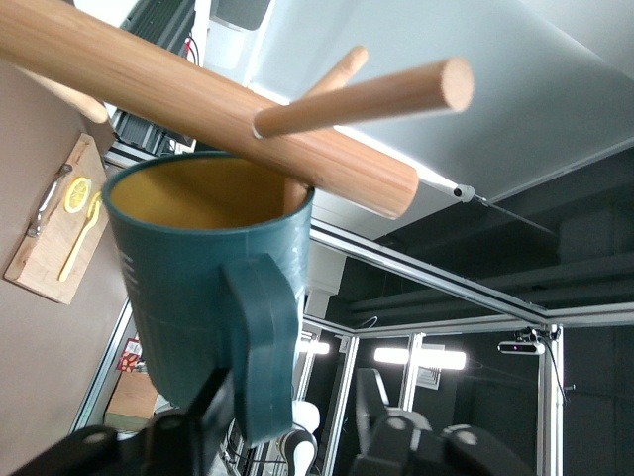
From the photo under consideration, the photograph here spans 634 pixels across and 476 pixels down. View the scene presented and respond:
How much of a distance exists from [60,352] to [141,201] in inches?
40.13

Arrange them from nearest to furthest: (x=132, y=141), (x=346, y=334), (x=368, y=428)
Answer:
(x=368, y=428) < (x=132, y=141) < (x=346, y=334)

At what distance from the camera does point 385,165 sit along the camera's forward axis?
15.2 centimetres

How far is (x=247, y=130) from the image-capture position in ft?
0.459

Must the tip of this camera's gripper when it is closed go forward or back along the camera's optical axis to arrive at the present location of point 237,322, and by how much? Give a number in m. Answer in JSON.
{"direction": "back", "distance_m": 0.036}

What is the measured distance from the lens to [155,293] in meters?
0.136

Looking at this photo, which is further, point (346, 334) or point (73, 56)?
point (346, 334)

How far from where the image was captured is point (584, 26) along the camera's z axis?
6.113ft

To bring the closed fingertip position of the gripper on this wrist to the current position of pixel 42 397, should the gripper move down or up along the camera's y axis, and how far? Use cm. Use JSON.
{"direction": "down", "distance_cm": 32.1}

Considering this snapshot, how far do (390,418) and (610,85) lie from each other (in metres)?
2.803

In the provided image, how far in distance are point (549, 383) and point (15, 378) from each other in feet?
3.584

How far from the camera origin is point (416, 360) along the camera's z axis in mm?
1513

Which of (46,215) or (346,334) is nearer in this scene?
(46,215)

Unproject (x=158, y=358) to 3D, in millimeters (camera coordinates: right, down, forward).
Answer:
(-65, 47, 155)

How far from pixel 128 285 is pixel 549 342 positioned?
1045mm

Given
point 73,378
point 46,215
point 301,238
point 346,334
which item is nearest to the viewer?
point 301,238

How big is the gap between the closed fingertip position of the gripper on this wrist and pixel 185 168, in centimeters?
11.0

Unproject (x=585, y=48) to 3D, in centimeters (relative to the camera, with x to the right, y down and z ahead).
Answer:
(141.5, -103.2, 202.8)

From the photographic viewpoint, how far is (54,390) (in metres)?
1.048

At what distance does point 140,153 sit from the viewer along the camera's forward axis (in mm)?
755

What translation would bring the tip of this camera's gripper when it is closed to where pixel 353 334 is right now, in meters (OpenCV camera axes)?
(0.189, 0.437, 1.911)

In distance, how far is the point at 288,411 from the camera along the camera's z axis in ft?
0.478

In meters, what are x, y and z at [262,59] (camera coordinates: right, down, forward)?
(-0.444, -1.399, 2.922)

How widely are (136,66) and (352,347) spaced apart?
6.786 feet

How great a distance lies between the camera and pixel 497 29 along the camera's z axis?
2072 millimetres

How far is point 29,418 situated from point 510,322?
128.4 centimetres

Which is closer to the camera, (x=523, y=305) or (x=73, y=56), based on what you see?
(x=73, y=56)
